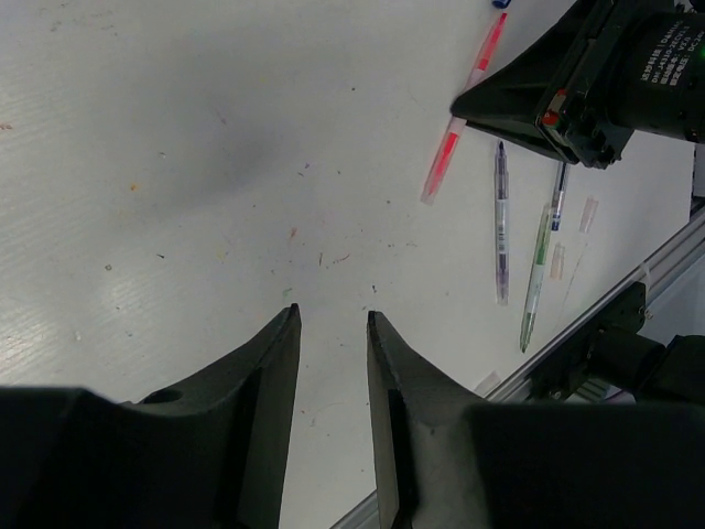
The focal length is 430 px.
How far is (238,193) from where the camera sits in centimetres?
24.6

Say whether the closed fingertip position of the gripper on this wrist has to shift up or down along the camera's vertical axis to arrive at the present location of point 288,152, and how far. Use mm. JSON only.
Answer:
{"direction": "up", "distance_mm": 85}

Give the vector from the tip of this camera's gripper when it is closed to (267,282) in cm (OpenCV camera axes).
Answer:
(-4.7, -0.8, 12.1)

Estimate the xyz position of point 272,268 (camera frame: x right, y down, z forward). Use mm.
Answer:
(-49, 1, 270)

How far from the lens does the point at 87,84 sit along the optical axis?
0.644 feet

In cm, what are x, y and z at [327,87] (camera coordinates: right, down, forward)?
(-1.4, -10.7, 25.6)

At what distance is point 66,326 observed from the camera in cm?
21.9

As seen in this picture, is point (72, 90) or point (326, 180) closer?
point (72, 90)

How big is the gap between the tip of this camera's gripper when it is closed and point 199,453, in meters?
0.098

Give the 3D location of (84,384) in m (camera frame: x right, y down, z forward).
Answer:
(-0.143, 0.063, 0.229)

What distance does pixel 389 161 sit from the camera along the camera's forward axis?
293 mm

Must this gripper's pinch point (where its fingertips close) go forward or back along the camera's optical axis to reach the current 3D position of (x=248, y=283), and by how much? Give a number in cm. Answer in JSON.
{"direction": "forward", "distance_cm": 11.5}

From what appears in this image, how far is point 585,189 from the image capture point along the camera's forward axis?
417mm

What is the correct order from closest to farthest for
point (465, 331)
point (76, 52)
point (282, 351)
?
point (282, 351) < point (76, 52) < point (465, 331)

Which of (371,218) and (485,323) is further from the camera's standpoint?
(485,323)

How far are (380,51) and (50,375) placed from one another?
262 millimetres

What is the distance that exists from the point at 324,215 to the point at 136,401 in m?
0.158

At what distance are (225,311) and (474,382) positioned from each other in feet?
0.847

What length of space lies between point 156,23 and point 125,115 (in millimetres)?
46

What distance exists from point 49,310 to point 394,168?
0.219 meters

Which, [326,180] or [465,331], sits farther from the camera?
[465,331]

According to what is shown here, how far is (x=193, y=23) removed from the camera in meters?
0.211

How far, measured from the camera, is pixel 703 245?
1.942 feet

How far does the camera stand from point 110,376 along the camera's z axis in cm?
23.7

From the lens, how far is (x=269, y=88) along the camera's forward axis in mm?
239

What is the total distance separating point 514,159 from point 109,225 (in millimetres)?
301

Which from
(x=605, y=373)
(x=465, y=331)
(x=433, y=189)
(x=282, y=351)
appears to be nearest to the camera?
(x=282, y=351)
